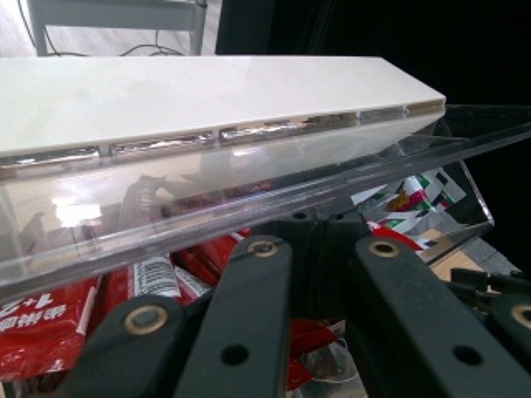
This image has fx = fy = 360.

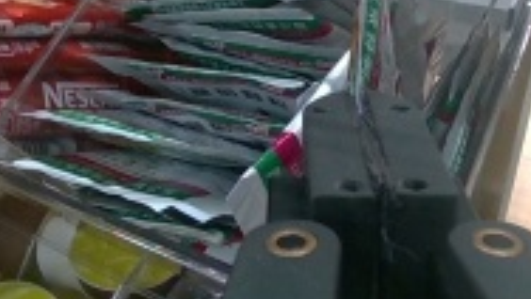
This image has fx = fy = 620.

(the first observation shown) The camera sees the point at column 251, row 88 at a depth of 18.5 centimeters.
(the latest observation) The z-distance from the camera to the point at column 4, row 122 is 18.2 centimeters.
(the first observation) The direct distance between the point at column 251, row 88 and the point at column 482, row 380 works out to 16.5 centimeters.
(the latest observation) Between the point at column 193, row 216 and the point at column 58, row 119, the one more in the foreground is the point at column 193, row 216.
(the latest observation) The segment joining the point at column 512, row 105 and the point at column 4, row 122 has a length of 14.0 centimeters.
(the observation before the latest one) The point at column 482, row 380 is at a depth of 4.5 centimeters.
